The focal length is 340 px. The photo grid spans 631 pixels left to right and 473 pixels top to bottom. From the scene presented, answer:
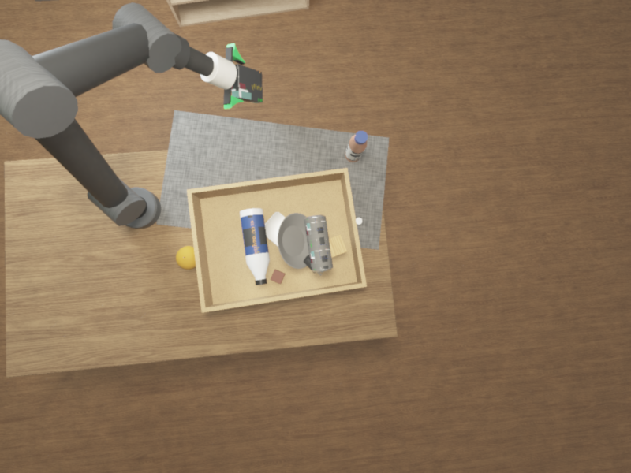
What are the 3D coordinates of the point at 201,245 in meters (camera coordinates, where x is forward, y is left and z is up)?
(0.843, 0.286, -0.023)

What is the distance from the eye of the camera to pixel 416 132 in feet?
5.30

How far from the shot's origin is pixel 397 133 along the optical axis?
1.61m

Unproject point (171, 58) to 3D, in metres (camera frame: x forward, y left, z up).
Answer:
(0.654, 0.280, 0.346)

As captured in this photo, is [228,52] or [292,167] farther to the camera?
[292,167]

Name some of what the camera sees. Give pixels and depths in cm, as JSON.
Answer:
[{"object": "box", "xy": [248, 84], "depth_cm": 83.8}, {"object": "bottle", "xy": [255, 243], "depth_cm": 82.9}, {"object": "block", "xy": [337, 246], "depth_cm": 85.4}]

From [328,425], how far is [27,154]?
1.81m

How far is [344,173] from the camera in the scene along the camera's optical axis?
2.777 ft

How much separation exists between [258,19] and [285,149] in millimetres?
1096

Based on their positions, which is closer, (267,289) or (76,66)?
(76,66)

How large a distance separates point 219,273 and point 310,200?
308 mm

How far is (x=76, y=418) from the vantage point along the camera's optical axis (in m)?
1.42

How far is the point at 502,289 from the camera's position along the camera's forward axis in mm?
1564

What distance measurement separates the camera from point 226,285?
876 mm

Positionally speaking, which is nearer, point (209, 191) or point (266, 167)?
point (209, 191)

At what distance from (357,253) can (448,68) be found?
4.320ft

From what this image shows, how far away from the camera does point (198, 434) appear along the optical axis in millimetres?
1439

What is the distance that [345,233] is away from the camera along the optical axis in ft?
2.97
